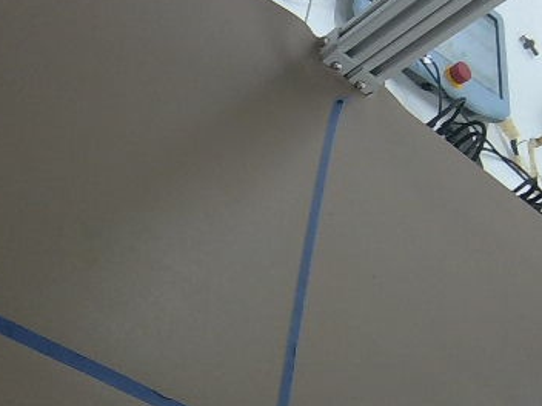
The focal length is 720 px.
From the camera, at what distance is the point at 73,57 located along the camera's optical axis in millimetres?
513

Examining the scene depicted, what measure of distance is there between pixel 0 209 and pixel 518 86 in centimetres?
94.8

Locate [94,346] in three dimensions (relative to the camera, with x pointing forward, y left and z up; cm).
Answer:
(43.8, 11.1, -9.0)

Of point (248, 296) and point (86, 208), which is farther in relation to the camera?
point (248, 296)

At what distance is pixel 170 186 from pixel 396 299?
23.7 cm

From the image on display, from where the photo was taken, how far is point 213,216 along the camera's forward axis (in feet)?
1.780

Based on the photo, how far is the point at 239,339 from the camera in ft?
1.684

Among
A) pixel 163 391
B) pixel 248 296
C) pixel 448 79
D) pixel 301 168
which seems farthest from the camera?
pixel 448 79

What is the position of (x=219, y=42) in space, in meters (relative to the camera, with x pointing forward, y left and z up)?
(0.619, 0.045, 0.137)

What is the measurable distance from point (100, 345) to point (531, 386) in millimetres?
464

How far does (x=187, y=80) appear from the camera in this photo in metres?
0.578

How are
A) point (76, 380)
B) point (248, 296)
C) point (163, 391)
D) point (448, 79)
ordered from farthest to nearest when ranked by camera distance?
1. point (448, 79)
2. point (248, 296)
3. point (163, 391)
4. point (76, 380)

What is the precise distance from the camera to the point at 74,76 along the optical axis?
1.668ft

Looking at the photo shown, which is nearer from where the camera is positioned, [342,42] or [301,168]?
[301,168]

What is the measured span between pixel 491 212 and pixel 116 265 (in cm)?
46.6

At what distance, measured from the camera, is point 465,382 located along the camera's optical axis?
656mm

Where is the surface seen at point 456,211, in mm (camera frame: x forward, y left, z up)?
(750, -187, -9)

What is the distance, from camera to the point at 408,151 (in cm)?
73.6

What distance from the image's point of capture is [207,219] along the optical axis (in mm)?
537

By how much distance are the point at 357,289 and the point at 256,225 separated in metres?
0.112

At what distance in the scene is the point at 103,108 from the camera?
0.515 m

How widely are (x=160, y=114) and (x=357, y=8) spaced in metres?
0.456

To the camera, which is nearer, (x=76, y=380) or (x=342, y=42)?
(x=76, y=380)
